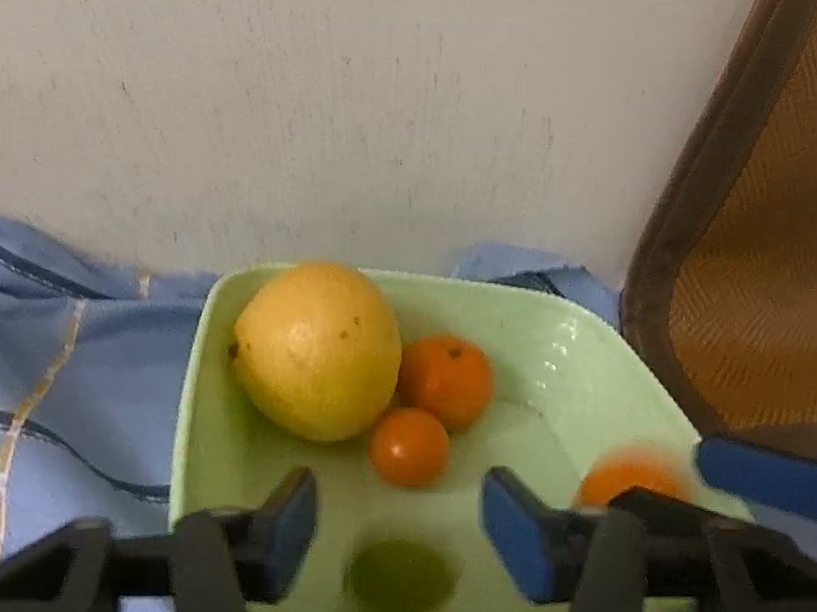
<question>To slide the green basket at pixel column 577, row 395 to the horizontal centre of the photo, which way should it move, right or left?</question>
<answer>left</answer>
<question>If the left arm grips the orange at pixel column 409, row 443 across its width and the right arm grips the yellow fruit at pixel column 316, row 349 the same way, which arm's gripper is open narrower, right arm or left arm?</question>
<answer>left arm</answer>
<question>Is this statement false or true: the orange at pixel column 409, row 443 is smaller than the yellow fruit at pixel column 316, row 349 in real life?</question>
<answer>true</answer>
